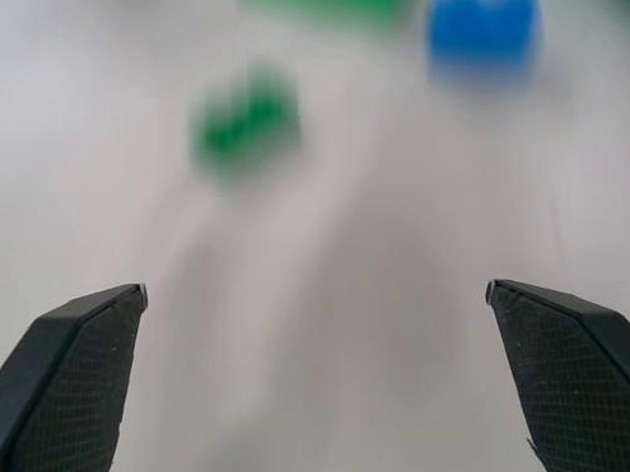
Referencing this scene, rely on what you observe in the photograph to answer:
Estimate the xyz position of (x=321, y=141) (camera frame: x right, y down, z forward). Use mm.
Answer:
(2, -31, 166)

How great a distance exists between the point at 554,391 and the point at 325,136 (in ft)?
0.360

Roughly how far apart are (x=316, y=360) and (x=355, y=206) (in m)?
0.049

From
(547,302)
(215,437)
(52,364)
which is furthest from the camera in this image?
(215,437)

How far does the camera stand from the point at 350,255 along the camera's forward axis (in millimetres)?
145

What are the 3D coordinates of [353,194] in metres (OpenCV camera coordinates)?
(0.012, -0.013, 0.155)

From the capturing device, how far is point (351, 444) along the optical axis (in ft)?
0.377

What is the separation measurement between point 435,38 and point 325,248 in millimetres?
86

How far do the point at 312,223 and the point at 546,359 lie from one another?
83mm

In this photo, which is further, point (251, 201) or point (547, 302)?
point (251, 201)

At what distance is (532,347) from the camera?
0.087 metres

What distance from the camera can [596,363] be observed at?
6.9cm

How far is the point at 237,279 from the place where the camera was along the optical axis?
0.143 m

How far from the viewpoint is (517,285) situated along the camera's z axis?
9.6cm

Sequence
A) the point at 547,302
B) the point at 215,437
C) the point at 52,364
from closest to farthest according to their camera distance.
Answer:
the point at 52,364 < the point at 547,302 < the point at 215,437

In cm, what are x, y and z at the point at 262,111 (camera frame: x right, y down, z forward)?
(-1.8, -4.2, 17.3)

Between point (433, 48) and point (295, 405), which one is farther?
point (433, 48)

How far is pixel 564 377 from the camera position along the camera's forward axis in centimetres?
7.7

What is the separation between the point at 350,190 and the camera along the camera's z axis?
0.156 m

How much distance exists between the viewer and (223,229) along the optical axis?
0.501ft

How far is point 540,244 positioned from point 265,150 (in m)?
0.087

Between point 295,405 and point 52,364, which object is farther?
point 295,405

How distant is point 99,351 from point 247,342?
59 millimetres
